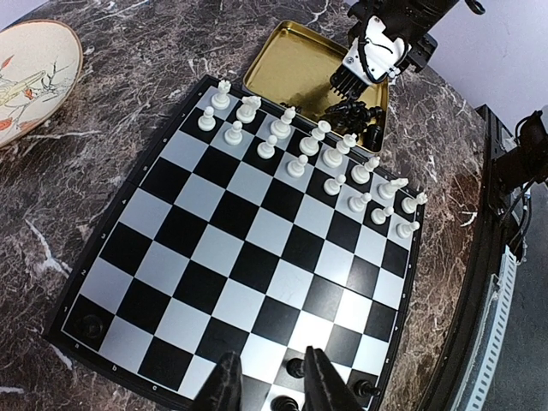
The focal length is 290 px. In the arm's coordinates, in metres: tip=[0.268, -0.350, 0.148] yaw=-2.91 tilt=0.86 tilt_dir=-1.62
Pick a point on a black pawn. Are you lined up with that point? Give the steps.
Black pawn: pixel (364, 389)
Spot straight below the gripper: (222, 342)
Error right in the picture ~ 0.116 m
Error up in the picture ~ -0.047 m
Picture right, in the arm's axes = (cos(yaw), sin(yaw)) = (cos(-2.91), sin(-2.91)) = (-0.973, -0.230)
Picture up, in the arm's axes = (-sin(yaw), cos(yaw)) = (0.230, -0.973)
Move = error right * picture right + error up * picture up = 0.116 * (-0.973, -0.230) + (-0.047) * (0.230, -0.973) = (-0.124, 0.019) m
New position = tip + move = (0.268, -0.350) + (-0.124, 0.019) = (0.144, -0.331) m
Distance to move = sqrt((-0.124)**2 + 0.019**2) = 0.125 m
Lined up (within 0.02 m)? 0.125 >= 0.02, so no
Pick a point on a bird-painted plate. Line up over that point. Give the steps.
Bird-painted plate: pixel (40, 50)
Spot straight below the gripper: (222, 342)
Error right in the picture ~ -0.239 m
Error up in the picture ~ 0.275 m
Picture right, in the arm's axes = (cos(yaw), sin(yaw)) = (cos(-2.91), sin(-2.91)) = (-0.973, -0.230)
Picture up, in the arm's axes = (-sin(yaw), cos(yaw)) = (0.230, -0.973)
Move = error right * picture right + error up * picture up = -0.239 * (-0.973, -0.230) + 0.275 * (0.230, -0.973) = (0.296, -0.213) m
New position = tip + move = (0.268, -0.350) + (0.296, -0.213) = (0.564, -0.563) m
Distance to move = sqrt(0.296**2 + (-0.213)**2) = 0.365 m
Lined up before moving (within 0.02 m)? 0.365 >= 0.02, so no
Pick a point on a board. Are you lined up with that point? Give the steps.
Board: pixel (217, 254)
Spot straight below the gripper: (222, 342)
Error right in the picture ~ -0.005 m
Error up in the picture ~ 0.066 m
Picture right, in the arm's axes = (cos(yaw), sin(yaw)) = (cos(-2.91), sin(-2.91)) = (-0.973, -0.230)
Picture up, in the arm's axes = (-sin(yaw), cos(yaw)) = (0.230, -0.973)
Move = error right * picture right + error up * picture up = -0.005 * (-0.973, -0.230) + 0.066 * (0.230, -0.973) = (0.020, -0.063) m
New position = tip + move = (0.268, -0.350) + (0.020, -0.063) = (0.288, -0.413) m
Distance to move = sqrt(0.020**2 + (-0.063)**2) = 0.066 m
Lined up (within 0.02 m)? 0.066 >= 0.02, so no
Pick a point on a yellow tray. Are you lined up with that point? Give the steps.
Yellow tray: pixel (289, 73)
Spot straight below the gripper: (222, 342)
Error right in the picture ~ 0.067 m
Error up in the picture ~ 0.294 m
Picture right, in the arm's axes = (cos(yaw), sin(yaw)) = (cos(-2.91), sin(-2.91)) = (-0.973, -0.230)
Picture up, in the arm's axes = (-sin(yaw), cos(yaw)) = (0.230, -0.973)
Move = error right * picture right + error up * picture up = 0.067 * (-0.973, -0.230) + 0.294 * (0.230, -0.973) = (0.002, -0.301) m
New position = tip + move = (0.268, -0.350) + (0.002, -0.301) = (0.270, -0.651) m
Distance to move = sqrt(0.002**2 + (-0.301)**2) = 0.301 m
Lined up (within 0.02 m)? 0.301 >= 0.02, so no
